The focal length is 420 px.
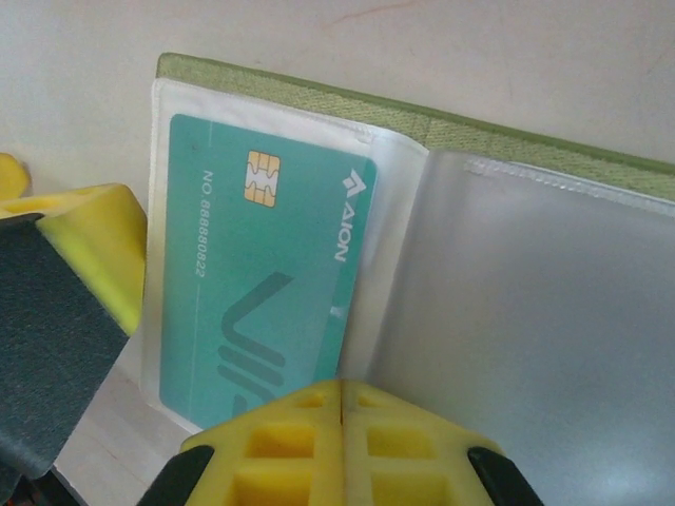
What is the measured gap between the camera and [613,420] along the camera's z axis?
0.250ft

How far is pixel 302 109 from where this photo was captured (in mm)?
95

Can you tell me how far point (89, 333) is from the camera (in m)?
0.10

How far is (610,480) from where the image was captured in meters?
0.08

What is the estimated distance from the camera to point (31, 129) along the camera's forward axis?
0.555ft

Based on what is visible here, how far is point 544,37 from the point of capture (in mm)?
70

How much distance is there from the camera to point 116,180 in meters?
0.14

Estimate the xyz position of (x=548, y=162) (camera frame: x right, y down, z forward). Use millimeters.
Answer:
(38, -16, 73)

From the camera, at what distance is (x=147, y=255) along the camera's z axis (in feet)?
0.38

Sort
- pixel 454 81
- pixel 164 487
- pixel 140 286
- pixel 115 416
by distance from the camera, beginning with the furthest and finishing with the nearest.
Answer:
pixel 115 416 → pixel 140 286 → pixel 454 81 → pixel 164 487

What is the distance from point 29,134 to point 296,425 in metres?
0.18

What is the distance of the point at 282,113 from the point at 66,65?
105mm

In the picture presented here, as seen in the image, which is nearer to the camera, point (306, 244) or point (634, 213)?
point (634, 213)

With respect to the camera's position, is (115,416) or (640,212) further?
(115,416)

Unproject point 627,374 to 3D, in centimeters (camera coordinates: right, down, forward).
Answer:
(5.2, 2.2, 7.3)

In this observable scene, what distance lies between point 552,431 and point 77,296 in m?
0.10

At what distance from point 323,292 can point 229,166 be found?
0.04m

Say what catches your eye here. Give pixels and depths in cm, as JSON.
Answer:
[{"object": "card holder", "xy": [422, 118], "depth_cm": 8.3}, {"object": "glossy teal card", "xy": [264, 295], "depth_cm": 10.3}]
